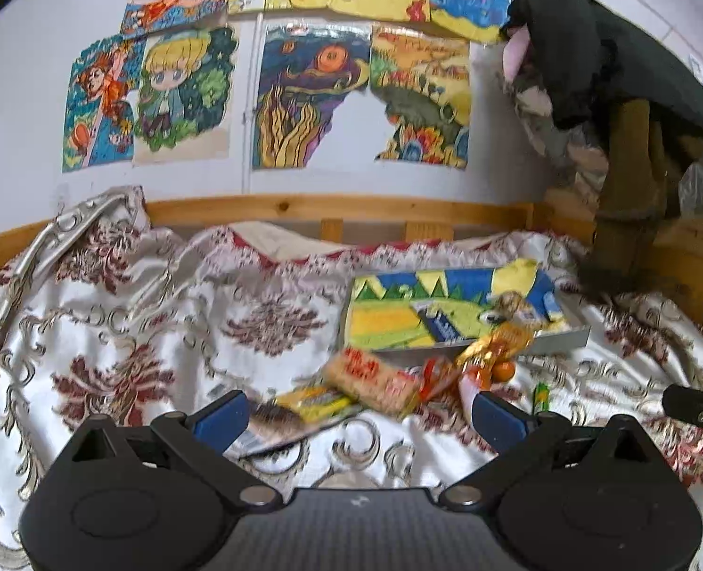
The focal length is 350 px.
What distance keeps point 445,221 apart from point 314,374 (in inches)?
20.09

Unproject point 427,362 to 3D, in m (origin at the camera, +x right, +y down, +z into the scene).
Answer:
(0.090, 0.092, 0.404)

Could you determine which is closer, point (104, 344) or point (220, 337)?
point (104, 344)

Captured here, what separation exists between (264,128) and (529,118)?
61.7 centimetres

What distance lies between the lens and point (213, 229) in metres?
0.606

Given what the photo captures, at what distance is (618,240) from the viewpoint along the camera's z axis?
41.9 centimetres

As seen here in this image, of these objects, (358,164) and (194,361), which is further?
(358,164)

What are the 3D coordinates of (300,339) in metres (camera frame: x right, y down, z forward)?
(-0.073, 0.078, 0.497)

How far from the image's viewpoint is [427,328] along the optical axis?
51.1 cm

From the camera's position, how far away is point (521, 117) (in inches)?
28.37

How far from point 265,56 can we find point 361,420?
0.793 meters

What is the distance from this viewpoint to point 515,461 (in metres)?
0.065

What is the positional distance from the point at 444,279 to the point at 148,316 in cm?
51.4

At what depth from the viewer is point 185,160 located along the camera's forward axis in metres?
0.721

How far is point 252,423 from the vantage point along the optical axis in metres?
0.303

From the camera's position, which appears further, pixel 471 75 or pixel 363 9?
pixel 471 75

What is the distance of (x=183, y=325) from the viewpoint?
1.406 feet
